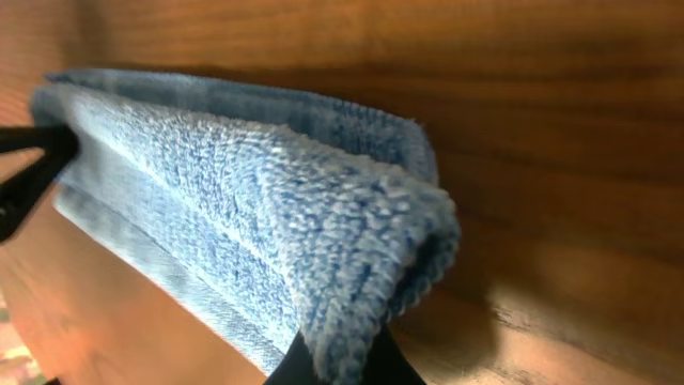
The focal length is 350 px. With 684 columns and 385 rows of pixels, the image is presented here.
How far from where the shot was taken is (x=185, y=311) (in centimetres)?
21.1

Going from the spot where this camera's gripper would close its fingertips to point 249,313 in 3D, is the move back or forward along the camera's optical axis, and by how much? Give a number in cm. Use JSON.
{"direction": "forward", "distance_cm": 5.7}

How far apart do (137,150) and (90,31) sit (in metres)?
0.101

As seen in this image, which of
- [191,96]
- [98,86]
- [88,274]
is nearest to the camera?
[191,96]

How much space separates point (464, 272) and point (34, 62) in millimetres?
352

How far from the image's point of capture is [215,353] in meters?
0.200

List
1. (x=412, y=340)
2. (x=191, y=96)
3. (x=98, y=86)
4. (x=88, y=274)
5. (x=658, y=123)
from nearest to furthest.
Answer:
1. (x=658, y=123)
2. (x=412, y=340)
3. (x=191, y=96)
4. (x=98, y=86)
5. (x=88, y=274)

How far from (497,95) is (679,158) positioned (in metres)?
0.035

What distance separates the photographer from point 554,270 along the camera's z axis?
0.082 metres

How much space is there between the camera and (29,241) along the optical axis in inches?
17.73

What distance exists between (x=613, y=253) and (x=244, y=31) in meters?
0.129

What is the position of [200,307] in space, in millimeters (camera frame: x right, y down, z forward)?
(-71, 60, 177)

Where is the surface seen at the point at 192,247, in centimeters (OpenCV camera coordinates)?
(-7.0, 2.7, 16.7)

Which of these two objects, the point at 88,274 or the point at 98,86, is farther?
the point at 88,274

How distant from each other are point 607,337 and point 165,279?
0.194 meters

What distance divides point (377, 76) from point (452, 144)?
0.094 ft

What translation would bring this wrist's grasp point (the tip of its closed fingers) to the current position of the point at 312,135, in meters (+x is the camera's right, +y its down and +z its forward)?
(-0.008, -0.053, 0.019)

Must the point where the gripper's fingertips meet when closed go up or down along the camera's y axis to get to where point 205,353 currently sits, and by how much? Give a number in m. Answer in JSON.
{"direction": "down", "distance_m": 0.063}

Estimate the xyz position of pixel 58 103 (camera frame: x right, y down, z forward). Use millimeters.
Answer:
(-180, -56, 221)

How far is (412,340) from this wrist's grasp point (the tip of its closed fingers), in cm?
3.2

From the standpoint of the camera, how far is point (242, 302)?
0.152 meters

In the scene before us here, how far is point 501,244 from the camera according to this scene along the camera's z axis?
3.46 inches

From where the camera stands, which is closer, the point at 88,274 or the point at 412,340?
the point at 412,340

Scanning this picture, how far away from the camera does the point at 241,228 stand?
0.412 ft

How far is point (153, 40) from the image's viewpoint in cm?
16.3

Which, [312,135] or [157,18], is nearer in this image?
[312,135]

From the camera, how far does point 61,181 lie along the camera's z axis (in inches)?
10.34
